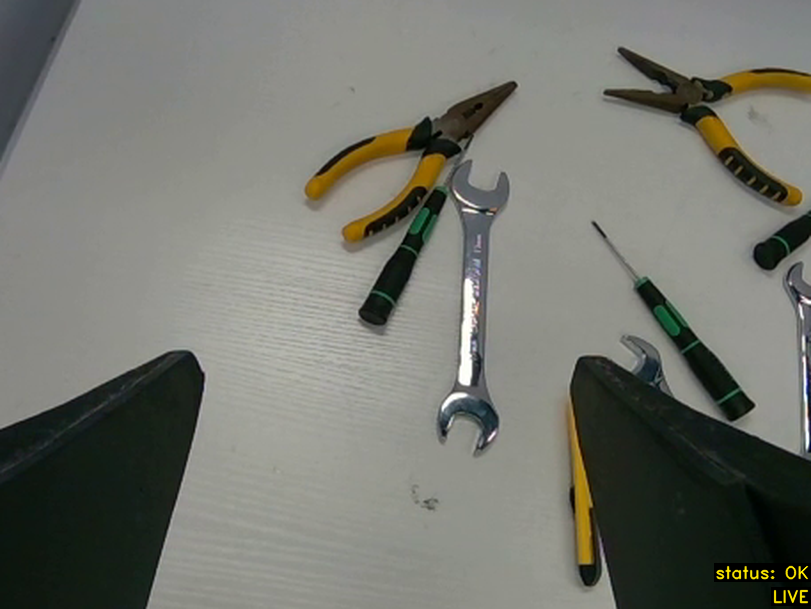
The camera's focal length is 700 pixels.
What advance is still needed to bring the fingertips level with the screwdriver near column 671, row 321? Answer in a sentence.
In the gripper's forward direction, the gap from the tips to the screwdriver near column 671, row 321 measures 0.165 m.
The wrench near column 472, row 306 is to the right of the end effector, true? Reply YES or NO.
YES
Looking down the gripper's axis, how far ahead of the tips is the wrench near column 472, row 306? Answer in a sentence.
The approach-axis offset between the TCP and the wrench near column 472, row 306 is 0.172 m.
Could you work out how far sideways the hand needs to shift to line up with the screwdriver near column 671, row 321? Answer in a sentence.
The left/right displacement of the screwdriver near column 671, row 321 relative to the tool tip is 0.159 m right.
